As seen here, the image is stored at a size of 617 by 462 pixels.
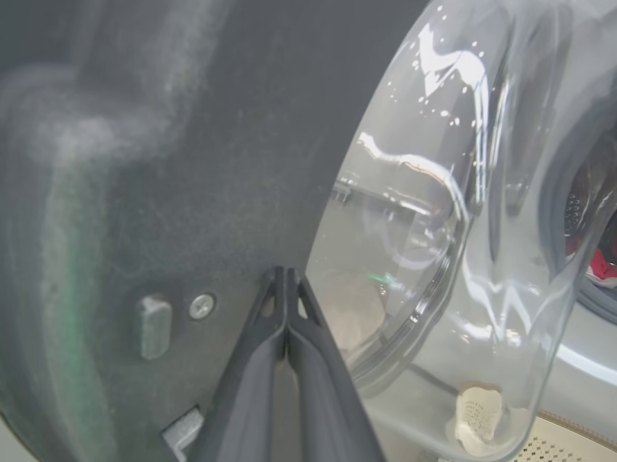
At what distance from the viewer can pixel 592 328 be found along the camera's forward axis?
0.429m

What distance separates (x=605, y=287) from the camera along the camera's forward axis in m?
0.416

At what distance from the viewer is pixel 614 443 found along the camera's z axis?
16.19 inches

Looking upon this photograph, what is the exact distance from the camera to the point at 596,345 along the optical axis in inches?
17.00

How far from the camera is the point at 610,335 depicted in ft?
1.397
